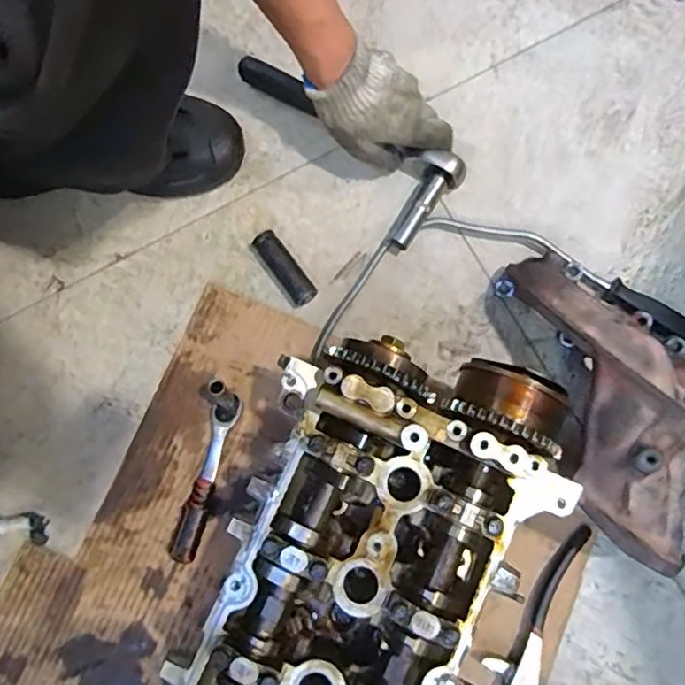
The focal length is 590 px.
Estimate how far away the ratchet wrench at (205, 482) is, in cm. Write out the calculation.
Opposite edges: (226, 385), (185, 564)
True size parallel to the image plane ≈ 16.6 cm
Size in the image = sqrt((226 - 185)^2 + (564 - 385)^2) = 184 px
Distance from the camera = focal length * true size / size in the image = 590 * 16.6 / 184 = 53.2 cm
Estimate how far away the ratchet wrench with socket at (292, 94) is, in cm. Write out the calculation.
Opposite edges: (243, 56), (409, 245)
True size parallel to the image plane ≈ 24.9 cm
Size in the image = sqrt((409 - 243)^2 + (245 - 56)^2) = 252 px
Distance from the camera = focal length * true size / size in the image = 590 * 24.9 / 252 = 58.3 cm
